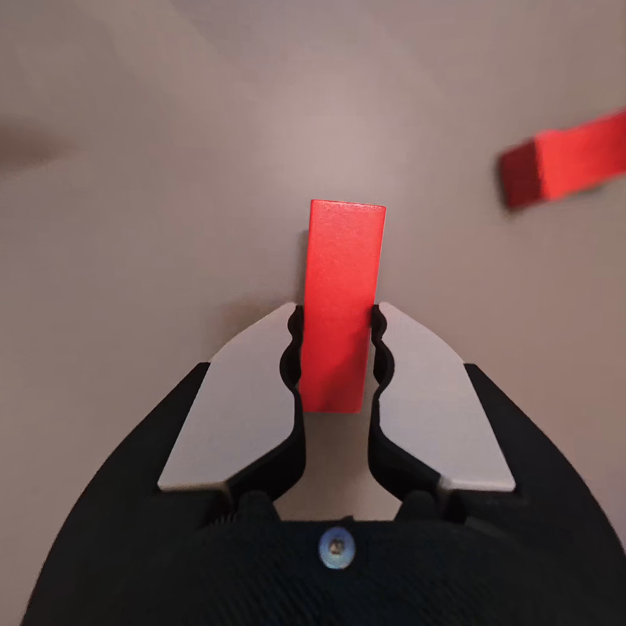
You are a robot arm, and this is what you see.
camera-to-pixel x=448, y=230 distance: 6.9 inches
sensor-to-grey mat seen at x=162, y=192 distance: 6.6 inches
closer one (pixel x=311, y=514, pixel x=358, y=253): Pixel x=358, y=253
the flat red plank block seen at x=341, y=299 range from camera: 5.2 inches
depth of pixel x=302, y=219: 6.8 inches
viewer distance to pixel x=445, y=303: 7.2 inches
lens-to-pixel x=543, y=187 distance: 5.6 inches
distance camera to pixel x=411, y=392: 3.2 inches
